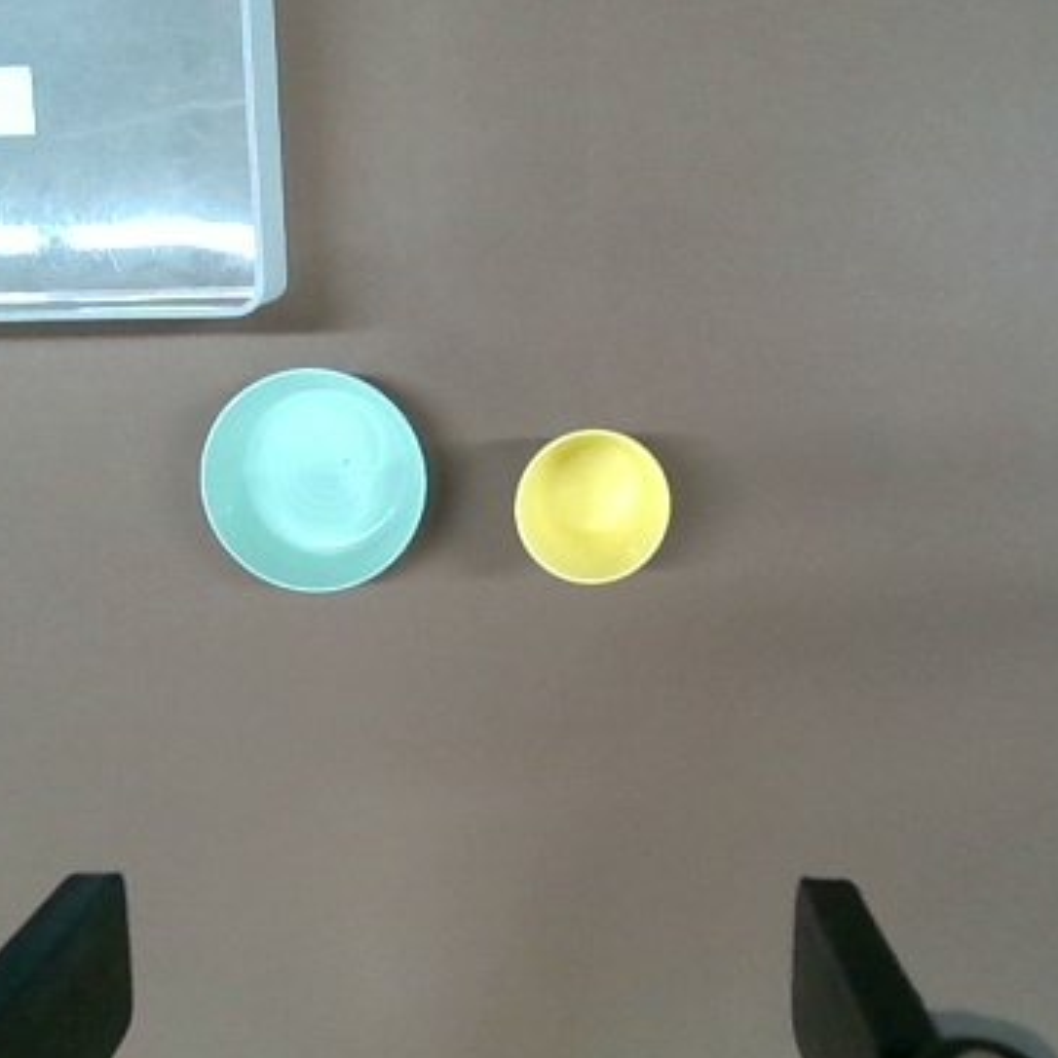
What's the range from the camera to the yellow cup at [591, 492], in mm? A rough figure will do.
626

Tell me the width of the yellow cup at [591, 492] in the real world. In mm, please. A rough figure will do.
83

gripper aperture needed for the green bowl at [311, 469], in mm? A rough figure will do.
120

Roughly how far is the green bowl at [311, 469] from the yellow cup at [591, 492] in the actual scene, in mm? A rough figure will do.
159

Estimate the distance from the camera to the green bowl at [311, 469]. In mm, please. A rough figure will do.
640

